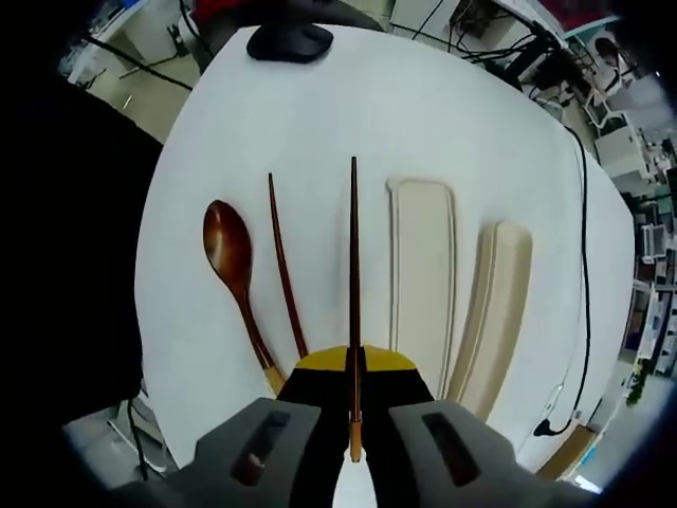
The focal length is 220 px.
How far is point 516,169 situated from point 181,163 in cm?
34.9

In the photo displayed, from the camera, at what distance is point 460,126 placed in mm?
184

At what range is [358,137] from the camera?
17.3 centimetres

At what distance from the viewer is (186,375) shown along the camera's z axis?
0.147m

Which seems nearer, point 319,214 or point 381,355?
point 381,355

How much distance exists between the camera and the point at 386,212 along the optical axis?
17.2cm

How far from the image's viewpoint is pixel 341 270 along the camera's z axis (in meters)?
0.166

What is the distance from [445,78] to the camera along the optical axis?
0.187 m

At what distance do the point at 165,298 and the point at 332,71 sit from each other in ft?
0.895

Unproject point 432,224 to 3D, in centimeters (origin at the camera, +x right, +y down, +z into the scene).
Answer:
(6.7, -1.9, 17.3)

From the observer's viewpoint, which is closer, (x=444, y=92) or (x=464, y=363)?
(x=464, y=363)

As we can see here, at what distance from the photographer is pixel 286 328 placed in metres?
0.160

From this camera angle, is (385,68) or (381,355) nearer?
(381,355)

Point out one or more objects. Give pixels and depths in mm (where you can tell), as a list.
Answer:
- wooden spoon (235,265): 148 mm
- dark mouse (288,42)
- open case tray (421,275): 170 mm

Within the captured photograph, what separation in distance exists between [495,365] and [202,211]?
0.306 m

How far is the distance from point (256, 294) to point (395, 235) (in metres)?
0.116

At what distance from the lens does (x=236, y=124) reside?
16.4 centimetres

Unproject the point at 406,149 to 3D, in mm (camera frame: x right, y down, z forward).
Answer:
(49, -85, 176)
